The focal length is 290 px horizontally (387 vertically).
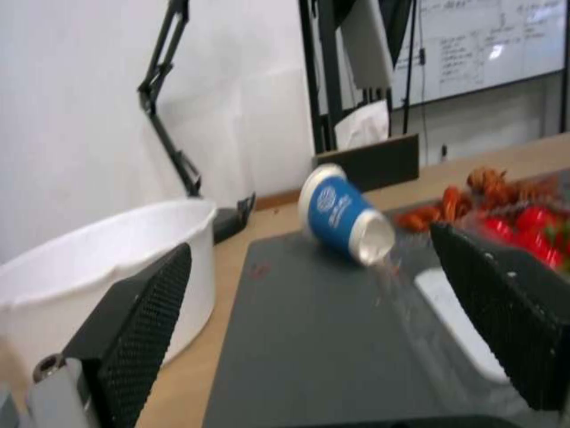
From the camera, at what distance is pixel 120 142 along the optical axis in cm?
73.3

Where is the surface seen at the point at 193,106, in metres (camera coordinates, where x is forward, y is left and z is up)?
(0.719, 0.226, 0.207)

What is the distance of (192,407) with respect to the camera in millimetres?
235

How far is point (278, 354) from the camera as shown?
0.863ft

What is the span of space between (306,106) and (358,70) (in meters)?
0.943

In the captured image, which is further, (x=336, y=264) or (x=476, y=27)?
(x=476, y=27)

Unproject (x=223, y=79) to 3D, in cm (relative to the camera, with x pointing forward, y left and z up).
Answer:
(70.6, 14.8, 25.1)

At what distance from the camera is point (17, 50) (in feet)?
2.239

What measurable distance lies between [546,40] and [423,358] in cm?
325.7

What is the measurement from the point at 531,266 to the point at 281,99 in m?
0.633

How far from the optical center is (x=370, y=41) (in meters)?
1.238

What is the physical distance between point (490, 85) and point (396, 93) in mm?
822

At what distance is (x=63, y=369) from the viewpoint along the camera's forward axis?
0.204ft

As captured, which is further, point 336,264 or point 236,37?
point 236,37

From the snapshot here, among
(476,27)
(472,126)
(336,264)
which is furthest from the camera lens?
(472,126)

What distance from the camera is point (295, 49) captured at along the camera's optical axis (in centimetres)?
69.0

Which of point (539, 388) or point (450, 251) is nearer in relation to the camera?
point (539, 388)

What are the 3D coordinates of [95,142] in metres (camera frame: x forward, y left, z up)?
(0.732, 0.481, 0.142)

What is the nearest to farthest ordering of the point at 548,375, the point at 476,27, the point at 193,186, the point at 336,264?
the point at 548,375
the point at 336,264
the point at 193,186
the point at 476,27

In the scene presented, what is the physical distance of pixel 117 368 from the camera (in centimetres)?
7.1

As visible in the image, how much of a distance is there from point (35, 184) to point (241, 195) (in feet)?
1.770

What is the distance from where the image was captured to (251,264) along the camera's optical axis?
1.457 feet

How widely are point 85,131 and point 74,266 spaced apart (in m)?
0.470
